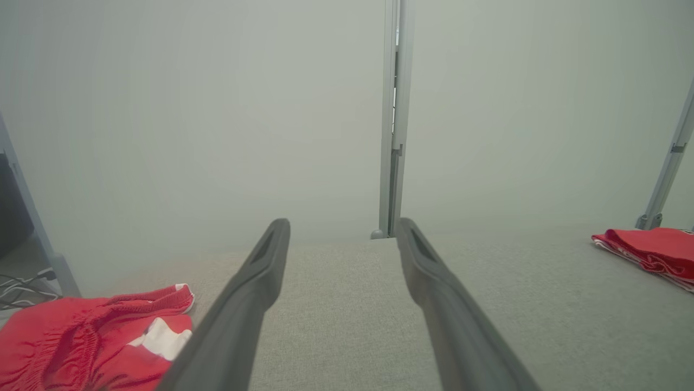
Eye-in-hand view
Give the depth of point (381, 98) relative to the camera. 0.691 meters
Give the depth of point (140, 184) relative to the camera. 0.672 meters
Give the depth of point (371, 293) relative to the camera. 0.342 meters
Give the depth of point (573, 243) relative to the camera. 0.481 meters
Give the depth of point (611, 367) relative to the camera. 0.242 meters
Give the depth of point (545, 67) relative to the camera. 0.704 meters
